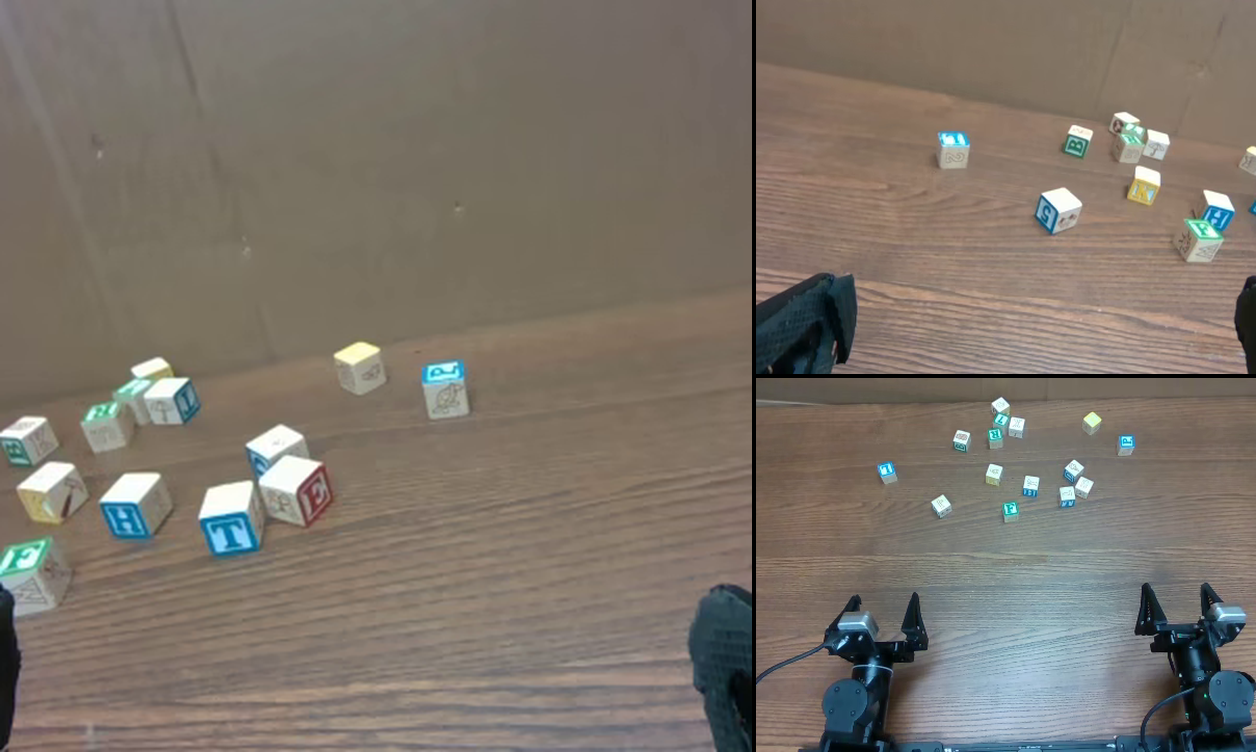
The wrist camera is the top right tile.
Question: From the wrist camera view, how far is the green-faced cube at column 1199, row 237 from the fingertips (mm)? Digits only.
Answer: 322

